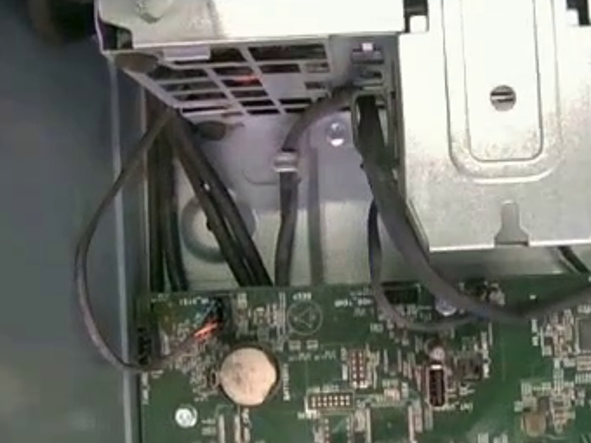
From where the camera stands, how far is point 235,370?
24.4 cm

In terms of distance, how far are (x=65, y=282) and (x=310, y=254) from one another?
92 millimetres

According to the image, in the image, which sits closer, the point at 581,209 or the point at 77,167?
the point at 581,209

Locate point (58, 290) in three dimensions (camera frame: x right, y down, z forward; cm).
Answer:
(-6.8, 2.0, 20.6)

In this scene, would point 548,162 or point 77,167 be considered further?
point 77,167

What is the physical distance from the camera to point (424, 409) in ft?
0.793

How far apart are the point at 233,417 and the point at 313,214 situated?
81mm

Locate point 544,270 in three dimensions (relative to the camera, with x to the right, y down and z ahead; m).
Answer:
(0.094, 0.018, 0.250)

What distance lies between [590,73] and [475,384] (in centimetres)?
12.4

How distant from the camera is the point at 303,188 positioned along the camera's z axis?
0.876 feet

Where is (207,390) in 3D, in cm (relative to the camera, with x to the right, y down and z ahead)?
(-3.1, 6.1, 25.1)

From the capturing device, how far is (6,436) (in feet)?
0.571

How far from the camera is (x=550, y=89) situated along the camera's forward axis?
162mm

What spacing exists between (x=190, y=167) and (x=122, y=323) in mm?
62

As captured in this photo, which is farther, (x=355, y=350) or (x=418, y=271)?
(x=355, y=350)

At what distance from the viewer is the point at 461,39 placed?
0.166 metres

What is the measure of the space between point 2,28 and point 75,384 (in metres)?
0.102

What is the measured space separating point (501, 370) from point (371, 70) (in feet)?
0.386

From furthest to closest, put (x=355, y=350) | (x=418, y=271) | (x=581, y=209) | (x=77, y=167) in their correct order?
(x=355, y=350) → (x=77, y=167) → (x=418, y=271) → (x=581, y=209)

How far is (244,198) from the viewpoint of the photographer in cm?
27.2

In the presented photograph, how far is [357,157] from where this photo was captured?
264 millimetres

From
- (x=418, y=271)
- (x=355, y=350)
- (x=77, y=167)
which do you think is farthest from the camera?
(x=355, y=350)

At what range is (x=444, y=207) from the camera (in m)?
0.163
